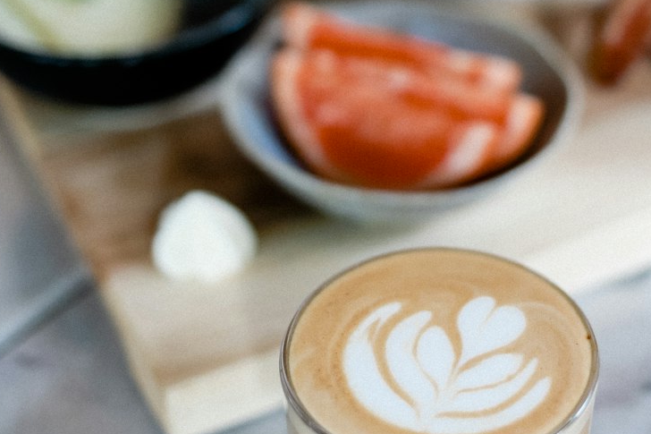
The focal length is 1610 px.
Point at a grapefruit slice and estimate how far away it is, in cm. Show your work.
Position in the image: (392, 123)
Edges: (274, 102), (526, 148)
Span in the image = √((526 − 274)² + (148 − 102)²) = 256 px
Actual span ≈ 8.9 cm
Distance from the camera = focal length × actual span ÷ span in the image = 1610 × 8.9 ÷ 256 = 56.0 cm
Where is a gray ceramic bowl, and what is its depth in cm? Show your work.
Position in the image: (426, 25)
Edges: (232, 135), (578, 81)
Span in the image = √((578 − 232)² + (135 − 81)²) = 350 px
Actual span ≈ 12.5 cm
Distance from the camera = focal length × actual span ÷ span in the image = 1610 × 12.5 ÷ 350 = 57.5 cm
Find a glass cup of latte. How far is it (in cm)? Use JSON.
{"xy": [437, 430], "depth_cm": 42.6}
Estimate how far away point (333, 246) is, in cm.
55.4
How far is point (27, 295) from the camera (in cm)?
55.6
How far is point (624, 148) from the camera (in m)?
0.601
